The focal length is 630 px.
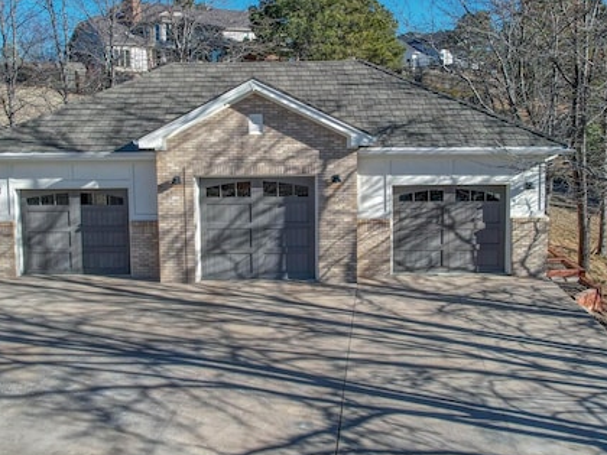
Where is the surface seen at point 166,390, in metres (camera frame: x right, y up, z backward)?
(-1.67, -1.99, -7.73)

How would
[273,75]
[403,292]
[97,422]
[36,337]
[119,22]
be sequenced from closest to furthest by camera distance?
[97,422], [36,337], [403,292], [273,75], [119,22]

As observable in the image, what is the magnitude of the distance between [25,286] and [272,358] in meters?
6.62

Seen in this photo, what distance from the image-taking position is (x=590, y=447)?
670cm

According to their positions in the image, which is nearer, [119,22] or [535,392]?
[535,392]

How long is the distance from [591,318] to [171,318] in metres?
7.24

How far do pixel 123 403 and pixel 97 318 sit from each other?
3.68 m

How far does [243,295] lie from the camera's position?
12.3 metres

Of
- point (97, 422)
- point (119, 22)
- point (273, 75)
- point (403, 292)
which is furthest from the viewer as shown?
point (119, 22)

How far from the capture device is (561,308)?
11.7 m

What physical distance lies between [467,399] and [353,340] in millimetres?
2364

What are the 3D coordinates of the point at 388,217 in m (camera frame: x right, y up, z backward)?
(1.80, 0.22, -13.62)

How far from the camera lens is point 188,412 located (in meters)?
7.18

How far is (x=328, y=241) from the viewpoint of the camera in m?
13.0

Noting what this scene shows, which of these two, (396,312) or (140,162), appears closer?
(396,312)

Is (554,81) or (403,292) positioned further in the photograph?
(554,81)

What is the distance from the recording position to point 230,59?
27045 mm

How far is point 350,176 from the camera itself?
12.7 meters

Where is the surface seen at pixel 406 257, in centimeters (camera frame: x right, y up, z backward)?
(225, -66, -1398)

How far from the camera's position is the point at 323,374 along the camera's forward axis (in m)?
8.38

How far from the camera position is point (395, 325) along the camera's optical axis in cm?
1054

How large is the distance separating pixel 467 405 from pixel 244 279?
670cm

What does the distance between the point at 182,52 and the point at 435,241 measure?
54.3ft
